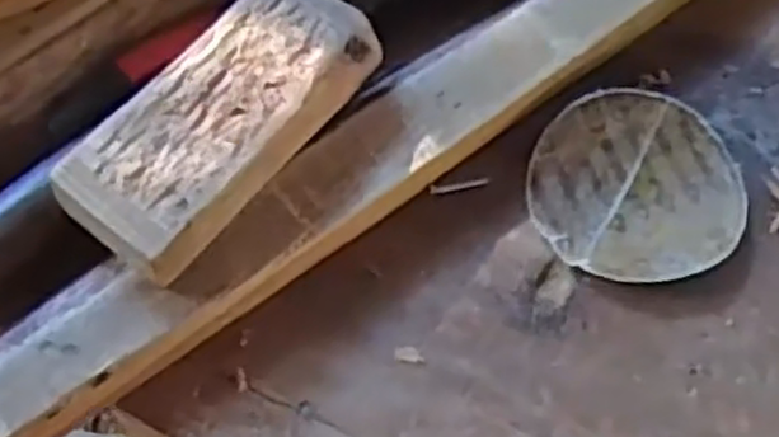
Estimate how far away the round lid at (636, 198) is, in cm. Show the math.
Edge pixels: (524, 191), (747, 192)
Real size ~ 9.6 cm
Apparent size = sqrt((747 - 524)**2 + (192 - 191)**2) = 223 px
Focal length ~ 1000 px
Depth = focal length * real size / apparent size = 1000 * 9.6 / 223 = 43.0 cm
